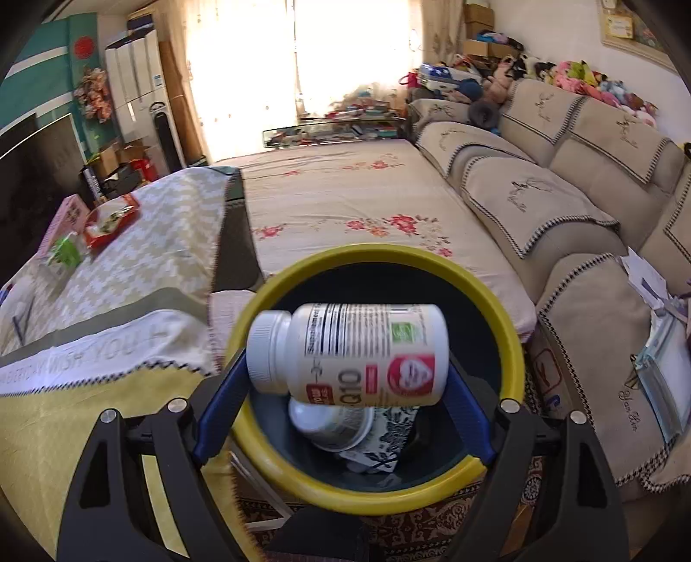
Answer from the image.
The point at column 529, row 233 closer than the point at column 130, row 341?
No

Where in the image can you see the yellow-rimmed dark bin?
column 376, row 255

Work out how far the point at column 215, row 94 is from the point at column 139, row 259. Answer in mm. Roughly is fine. Digits only.
2726

